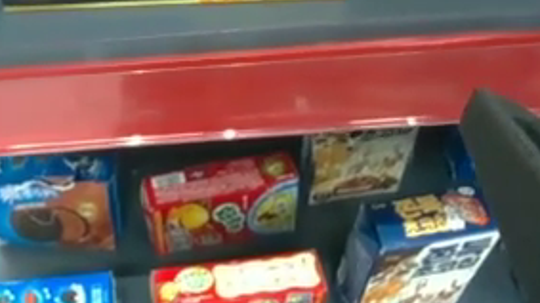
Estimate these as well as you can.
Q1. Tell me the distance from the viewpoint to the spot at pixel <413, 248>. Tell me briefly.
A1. Around 20.2 inches.

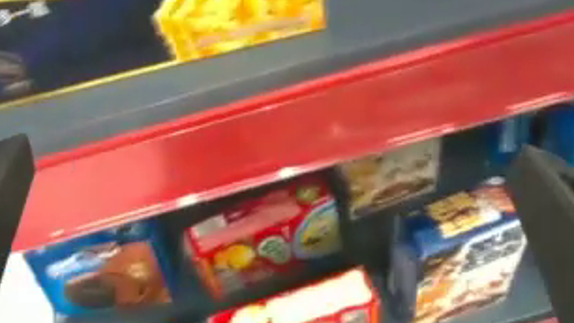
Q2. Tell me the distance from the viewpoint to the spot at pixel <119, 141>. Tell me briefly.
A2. Around 10.3 inches.

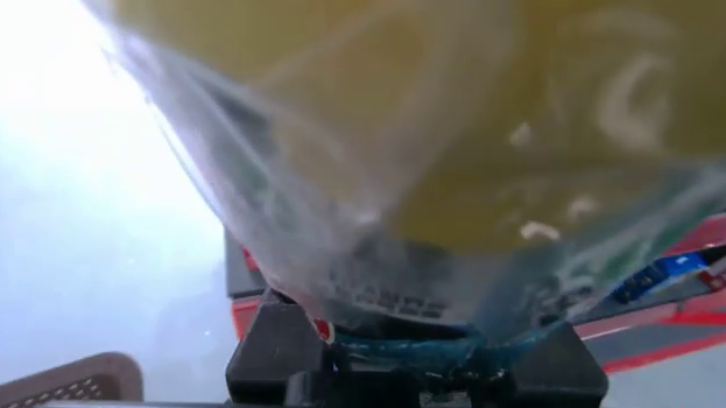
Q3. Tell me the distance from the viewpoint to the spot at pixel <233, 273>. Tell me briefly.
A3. Around 14.0 inches.

